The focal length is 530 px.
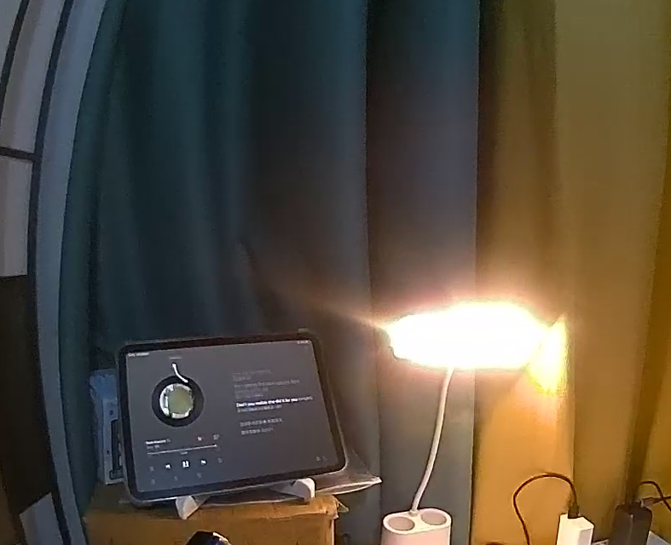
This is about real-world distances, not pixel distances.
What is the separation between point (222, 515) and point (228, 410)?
4.49 inches

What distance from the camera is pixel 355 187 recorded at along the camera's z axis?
1.817 ft

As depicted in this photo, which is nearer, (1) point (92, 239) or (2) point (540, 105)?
(2) point (540, 105)

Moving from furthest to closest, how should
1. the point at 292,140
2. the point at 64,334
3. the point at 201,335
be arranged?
1. the point at 201,335
2. the point at 292,140
3. the point at 64,334

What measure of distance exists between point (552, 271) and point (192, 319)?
0.430m

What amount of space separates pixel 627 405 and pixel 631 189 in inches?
10.67

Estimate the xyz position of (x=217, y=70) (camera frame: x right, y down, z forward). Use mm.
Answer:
(-153, -252, 603)

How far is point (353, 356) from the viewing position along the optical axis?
1.924 ft

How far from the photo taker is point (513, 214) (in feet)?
1.756

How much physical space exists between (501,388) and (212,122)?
473 millimetres

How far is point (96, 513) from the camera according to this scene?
1.452 feet

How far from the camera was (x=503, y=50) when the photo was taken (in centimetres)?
53.0

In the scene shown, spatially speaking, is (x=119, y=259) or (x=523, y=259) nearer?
(x=523, y=259)

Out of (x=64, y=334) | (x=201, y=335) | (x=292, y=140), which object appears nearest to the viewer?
(x=64, y=334)

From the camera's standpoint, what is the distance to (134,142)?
1.983 ft

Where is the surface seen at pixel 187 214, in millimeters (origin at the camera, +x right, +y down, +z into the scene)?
(-182, -76, 625)

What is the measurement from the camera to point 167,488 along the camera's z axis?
1.562 ft

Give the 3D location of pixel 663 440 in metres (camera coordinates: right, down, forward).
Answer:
(0.425, 0.208, 0.556)

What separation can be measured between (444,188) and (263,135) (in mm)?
223

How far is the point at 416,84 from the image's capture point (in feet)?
1.725

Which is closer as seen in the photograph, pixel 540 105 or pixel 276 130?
pixel 540 105

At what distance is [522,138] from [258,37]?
1.082ft

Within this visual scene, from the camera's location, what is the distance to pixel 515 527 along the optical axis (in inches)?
23.11
